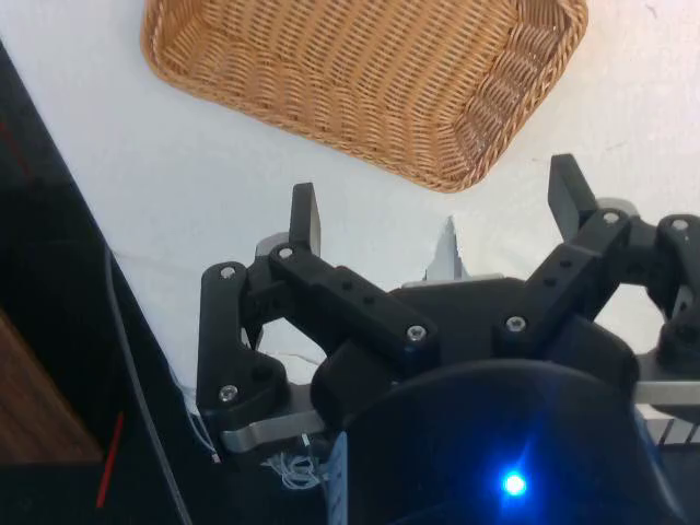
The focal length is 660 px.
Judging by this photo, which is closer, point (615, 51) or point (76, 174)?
point (615, 51)

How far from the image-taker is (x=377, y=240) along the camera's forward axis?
2.371ft

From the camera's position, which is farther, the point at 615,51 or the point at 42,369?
the point at 42,369

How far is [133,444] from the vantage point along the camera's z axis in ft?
4.203

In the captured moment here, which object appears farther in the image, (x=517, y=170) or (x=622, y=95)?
(x=517, y=170)

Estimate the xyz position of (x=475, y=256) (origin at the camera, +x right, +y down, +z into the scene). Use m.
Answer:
(0.136, -0.020, 0.737)

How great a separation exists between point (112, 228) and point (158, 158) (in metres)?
0.117

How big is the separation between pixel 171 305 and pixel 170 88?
0.305 metres

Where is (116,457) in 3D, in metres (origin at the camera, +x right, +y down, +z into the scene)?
(-0.445, 0.346, 1.266)

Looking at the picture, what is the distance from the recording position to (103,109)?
61.1 cm

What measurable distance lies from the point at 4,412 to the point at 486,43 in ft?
3.121

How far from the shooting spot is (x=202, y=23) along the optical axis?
0.530 meters

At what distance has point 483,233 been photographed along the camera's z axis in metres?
0.713

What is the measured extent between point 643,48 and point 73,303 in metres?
1.419

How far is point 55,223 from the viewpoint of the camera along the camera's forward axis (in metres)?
1.665

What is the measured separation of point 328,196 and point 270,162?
7.0 centimetres

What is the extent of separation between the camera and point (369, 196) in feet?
2.229

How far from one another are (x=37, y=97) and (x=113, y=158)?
0.272 ft

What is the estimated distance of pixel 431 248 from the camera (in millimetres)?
731

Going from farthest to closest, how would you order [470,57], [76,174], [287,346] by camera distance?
[287,346], [76,174], [470,57]

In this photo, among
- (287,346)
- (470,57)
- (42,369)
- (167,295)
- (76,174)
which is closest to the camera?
(470,57)

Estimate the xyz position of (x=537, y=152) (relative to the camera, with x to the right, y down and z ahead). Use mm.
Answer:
(177, -116, 638)

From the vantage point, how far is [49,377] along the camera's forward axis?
3.460 ft
